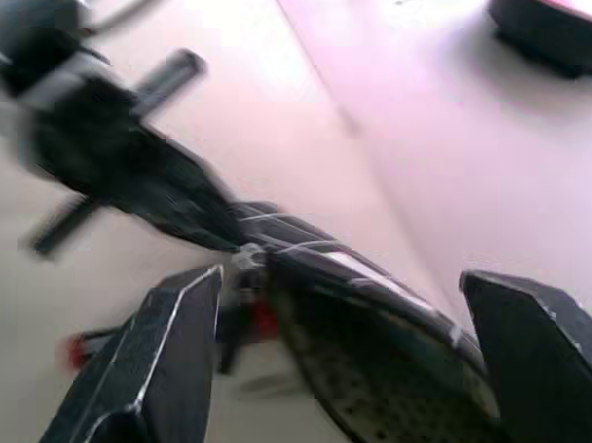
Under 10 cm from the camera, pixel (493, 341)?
yes
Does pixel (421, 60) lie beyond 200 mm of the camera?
yes
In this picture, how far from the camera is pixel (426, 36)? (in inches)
18.0
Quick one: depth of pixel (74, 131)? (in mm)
187
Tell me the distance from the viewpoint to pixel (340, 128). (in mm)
358
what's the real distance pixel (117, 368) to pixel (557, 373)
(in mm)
64
